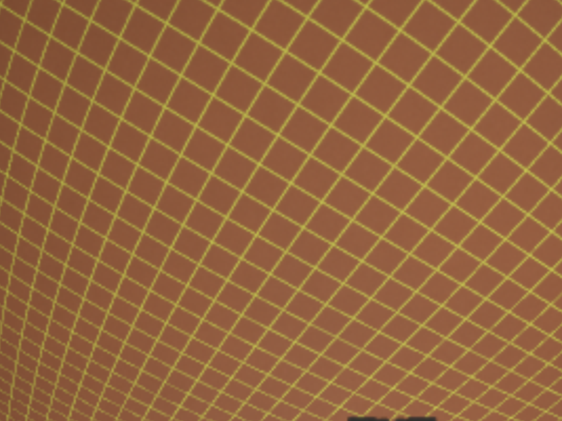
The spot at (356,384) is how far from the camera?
about 198 mm

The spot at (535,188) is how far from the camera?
about 147 mm

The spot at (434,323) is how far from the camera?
about 178 mm

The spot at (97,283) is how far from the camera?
about 193 mm

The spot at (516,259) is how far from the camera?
about 160 mm

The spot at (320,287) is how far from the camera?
about 177 mm

